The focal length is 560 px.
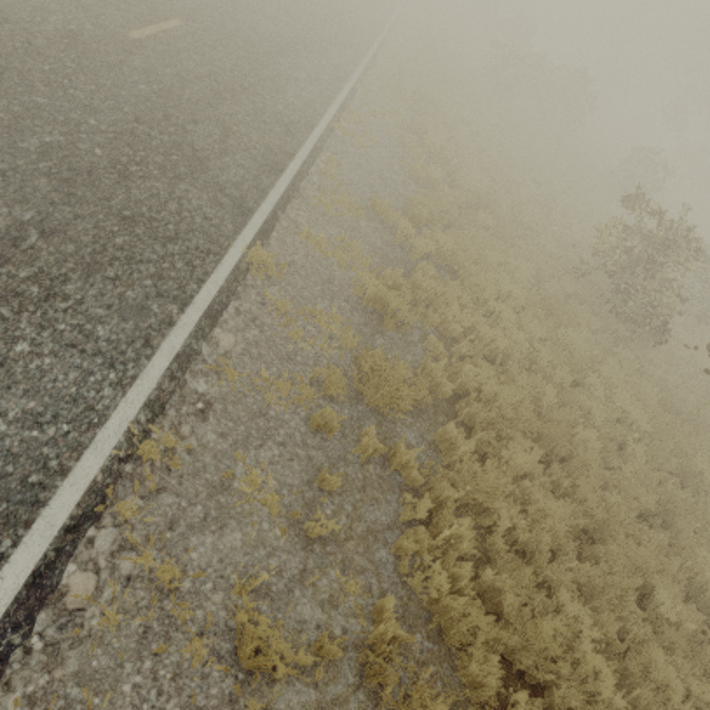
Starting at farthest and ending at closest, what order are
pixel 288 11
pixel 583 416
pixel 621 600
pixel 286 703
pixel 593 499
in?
pixel 288 11
pixel 583 416
pixel 593 499
pixel 621 600
pixel 286 703

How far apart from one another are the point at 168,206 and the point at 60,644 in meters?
5.09

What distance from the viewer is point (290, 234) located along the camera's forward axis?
8815 millimetres

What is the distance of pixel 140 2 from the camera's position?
1117cm

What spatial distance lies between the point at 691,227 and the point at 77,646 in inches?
550

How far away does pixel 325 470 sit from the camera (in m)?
5.87

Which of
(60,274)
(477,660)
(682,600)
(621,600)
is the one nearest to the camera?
(477,660)

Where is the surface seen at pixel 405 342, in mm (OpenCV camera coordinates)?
(799, -219, 8516)

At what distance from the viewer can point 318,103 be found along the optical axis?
1294cm

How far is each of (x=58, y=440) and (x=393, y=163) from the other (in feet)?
35.4

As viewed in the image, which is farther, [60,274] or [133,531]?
[60,274]

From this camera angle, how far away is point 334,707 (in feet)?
15.4

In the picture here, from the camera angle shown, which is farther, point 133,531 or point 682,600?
point 682,600

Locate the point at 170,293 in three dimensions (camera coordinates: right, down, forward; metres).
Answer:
(-2.06, -0.72, 6.41)

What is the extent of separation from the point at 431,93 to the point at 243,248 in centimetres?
1517

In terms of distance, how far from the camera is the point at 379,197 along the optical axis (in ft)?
38.0

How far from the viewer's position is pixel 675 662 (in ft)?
22.0

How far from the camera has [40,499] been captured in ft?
14.5

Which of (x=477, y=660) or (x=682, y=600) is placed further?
(x=682, y=600)

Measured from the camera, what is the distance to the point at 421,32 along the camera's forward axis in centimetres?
2947

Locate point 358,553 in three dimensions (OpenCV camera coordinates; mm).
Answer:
(59, 1913, 5689)
